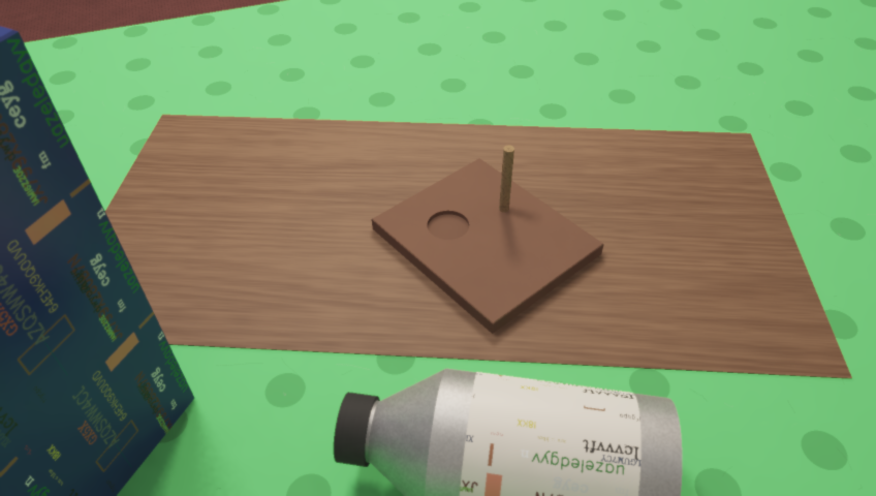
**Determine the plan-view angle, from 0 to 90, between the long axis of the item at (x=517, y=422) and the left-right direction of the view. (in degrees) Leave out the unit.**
9

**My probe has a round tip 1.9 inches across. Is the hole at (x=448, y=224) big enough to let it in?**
no

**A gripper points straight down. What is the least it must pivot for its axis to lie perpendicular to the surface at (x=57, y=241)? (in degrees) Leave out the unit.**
90

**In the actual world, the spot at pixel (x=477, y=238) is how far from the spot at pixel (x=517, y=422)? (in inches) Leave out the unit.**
6.3

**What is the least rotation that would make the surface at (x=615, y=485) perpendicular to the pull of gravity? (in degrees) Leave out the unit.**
40

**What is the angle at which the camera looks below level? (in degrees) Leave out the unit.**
46

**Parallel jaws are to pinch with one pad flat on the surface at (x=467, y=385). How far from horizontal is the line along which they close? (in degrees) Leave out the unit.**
69

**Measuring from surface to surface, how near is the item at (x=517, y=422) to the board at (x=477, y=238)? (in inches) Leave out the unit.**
2.1

